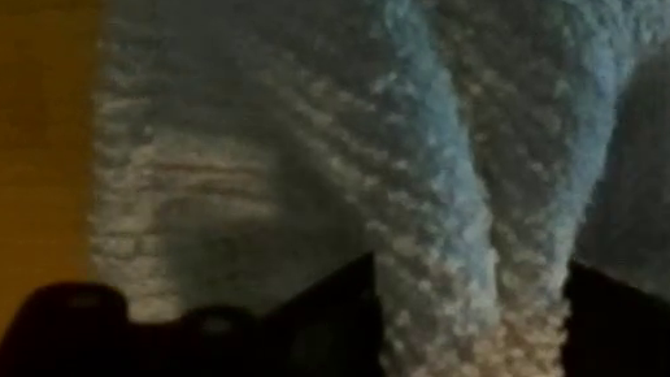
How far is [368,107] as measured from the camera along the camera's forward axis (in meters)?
0.141

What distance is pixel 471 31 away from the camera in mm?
145

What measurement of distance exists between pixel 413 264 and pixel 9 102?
0.230 m

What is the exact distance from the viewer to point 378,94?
0.460 feet

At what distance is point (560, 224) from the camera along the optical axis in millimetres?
145

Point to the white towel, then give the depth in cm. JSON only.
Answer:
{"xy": [549, 1], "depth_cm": 14.3}

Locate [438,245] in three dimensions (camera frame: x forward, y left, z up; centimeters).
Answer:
(13.9, -1.5, -0.8)

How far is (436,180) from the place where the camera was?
0.457 feet

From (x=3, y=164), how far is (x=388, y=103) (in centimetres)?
23.3

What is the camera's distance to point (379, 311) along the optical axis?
13.7 cm

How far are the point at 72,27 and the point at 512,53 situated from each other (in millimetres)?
211

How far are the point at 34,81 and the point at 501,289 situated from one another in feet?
0.745

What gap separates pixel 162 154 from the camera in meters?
0.161

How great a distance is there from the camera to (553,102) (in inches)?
5.64

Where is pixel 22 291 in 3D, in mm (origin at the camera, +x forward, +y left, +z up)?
(350, 116, -38)
